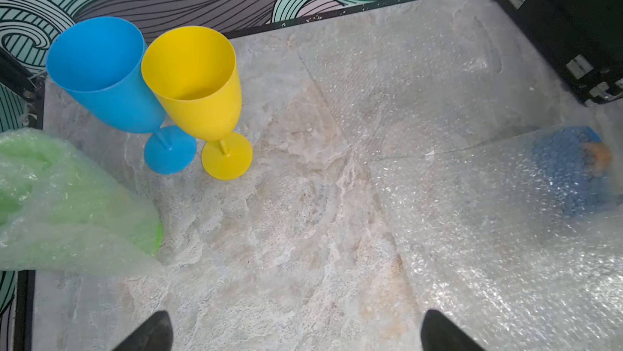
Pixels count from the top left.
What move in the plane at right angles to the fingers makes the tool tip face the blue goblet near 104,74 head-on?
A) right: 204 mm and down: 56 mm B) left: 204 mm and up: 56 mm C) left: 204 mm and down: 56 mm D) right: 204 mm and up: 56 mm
B)
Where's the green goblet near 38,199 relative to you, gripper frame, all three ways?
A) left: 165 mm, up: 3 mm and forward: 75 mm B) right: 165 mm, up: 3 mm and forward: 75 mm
A)
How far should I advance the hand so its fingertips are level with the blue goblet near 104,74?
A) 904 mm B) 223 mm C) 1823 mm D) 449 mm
B)
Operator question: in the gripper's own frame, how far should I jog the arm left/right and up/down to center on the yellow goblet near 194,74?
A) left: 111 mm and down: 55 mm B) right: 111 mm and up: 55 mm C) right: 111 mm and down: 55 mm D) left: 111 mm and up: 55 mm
D)
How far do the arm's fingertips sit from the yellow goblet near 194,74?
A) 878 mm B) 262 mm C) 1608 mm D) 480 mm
B)
